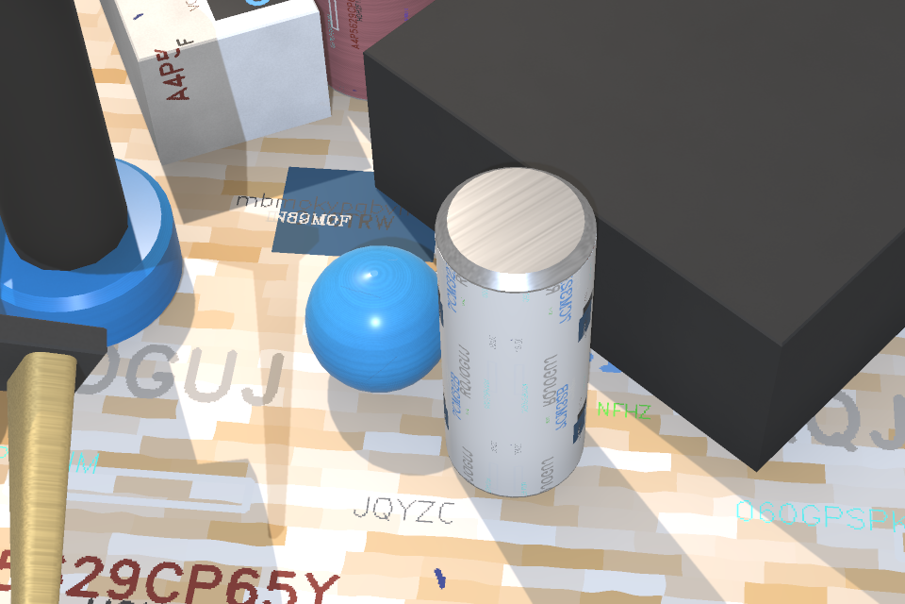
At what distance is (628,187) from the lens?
2.189ft

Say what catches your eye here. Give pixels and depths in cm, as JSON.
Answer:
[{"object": "ball", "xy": [375, 319], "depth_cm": 67.2}]

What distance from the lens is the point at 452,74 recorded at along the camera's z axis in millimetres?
704

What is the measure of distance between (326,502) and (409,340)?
6.9 cm

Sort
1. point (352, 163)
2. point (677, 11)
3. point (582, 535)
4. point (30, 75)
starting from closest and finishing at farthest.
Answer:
point (30, 75) < point (582, 535) < point (677, 11) < point (352, 163)

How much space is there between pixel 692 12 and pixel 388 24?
130 mm

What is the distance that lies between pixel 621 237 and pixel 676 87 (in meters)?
0.08

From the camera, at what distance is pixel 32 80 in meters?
0.63

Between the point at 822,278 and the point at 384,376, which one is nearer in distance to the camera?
the point at 822,278

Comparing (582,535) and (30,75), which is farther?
(582,535)

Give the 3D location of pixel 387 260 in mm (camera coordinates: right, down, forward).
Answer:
(-24, -16, 684)

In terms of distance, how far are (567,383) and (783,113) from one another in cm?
14.2

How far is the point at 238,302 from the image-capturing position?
74.3cm

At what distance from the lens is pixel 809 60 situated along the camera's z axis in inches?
27.71

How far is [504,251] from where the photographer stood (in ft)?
1.92

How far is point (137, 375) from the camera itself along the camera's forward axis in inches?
28.44

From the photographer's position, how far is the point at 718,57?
2.318 feet

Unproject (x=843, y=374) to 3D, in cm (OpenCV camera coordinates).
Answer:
(15.0, 2.8, 69.8)
